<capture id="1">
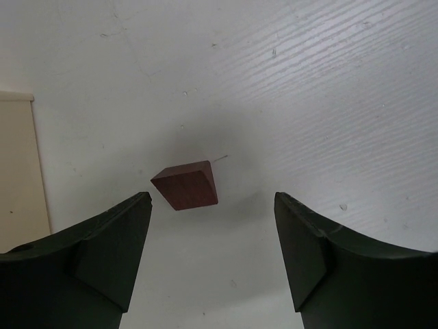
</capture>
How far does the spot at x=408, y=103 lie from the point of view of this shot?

14.9 cm

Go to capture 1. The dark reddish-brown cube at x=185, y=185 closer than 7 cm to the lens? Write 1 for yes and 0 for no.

0

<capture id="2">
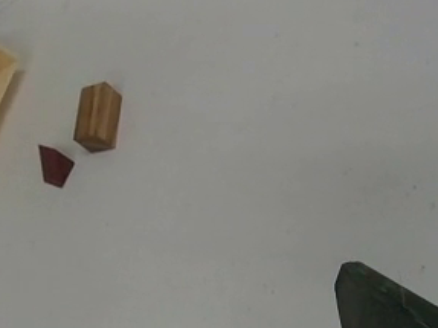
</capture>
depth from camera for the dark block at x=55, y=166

58.3 cm

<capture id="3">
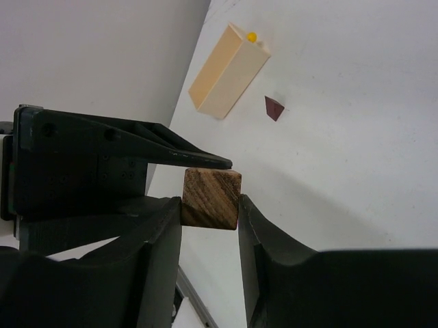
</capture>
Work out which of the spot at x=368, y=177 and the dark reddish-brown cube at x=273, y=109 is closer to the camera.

the spot at x=368, y=177

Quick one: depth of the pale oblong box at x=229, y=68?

49.7 cm

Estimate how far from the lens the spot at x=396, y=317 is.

2.9 cm

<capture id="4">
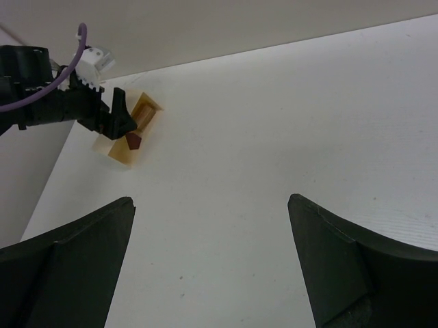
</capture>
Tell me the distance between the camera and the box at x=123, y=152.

60.6 cm

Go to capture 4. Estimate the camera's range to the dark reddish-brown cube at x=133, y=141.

61.9 cm

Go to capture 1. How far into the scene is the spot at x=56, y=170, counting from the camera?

17.5 cm

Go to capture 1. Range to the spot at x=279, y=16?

14.4 cm

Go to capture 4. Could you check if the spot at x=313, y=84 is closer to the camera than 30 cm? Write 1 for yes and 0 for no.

0

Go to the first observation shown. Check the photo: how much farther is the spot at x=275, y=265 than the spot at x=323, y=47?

3.2 cm

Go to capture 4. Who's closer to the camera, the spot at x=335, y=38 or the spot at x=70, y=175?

the spot at x=335, y=38

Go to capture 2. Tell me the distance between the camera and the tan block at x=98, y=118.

56.1 cm

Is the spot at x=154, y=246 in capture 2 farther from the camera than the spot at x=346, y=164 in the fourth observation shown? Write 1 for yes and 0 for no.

1

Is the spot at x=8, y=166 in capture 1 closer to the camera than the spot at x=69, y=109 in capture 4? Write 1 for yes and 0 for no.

1

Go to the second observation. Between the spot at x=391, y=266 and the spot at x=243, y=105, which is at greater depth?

the spot at x=243, y=105

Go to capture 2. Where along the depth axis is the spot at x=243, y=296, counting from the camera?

44.3 cm

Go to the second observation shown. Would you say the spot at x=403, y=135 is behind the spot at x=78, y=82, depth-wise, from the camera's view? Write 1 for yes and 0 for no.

0

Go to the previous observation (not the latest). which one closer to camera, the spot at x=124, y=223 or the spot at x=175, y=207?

the spot at x=175, y=207

